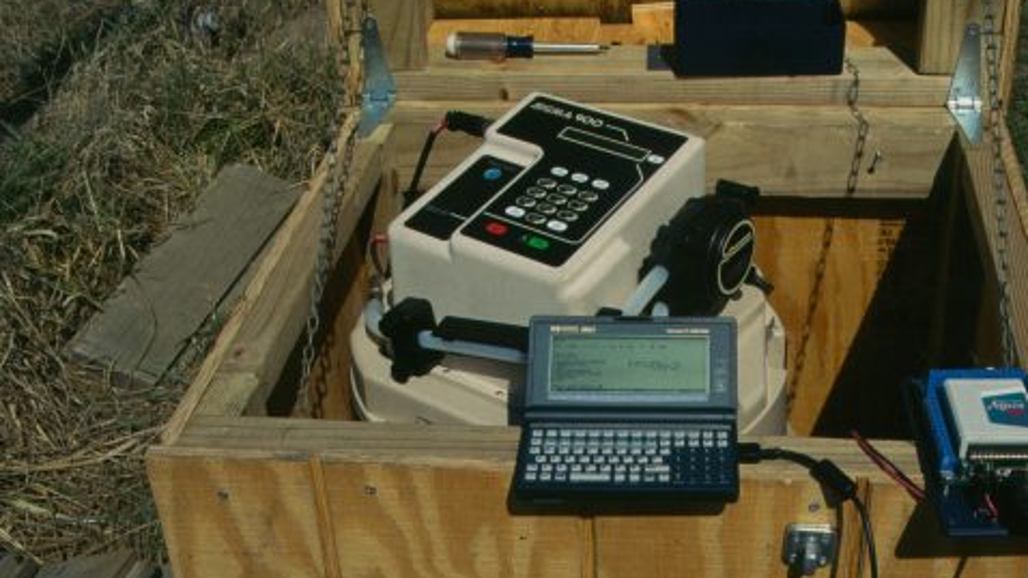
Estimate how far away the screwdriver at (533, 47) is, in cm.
209.0
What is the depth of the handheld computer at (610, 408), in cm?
133.2
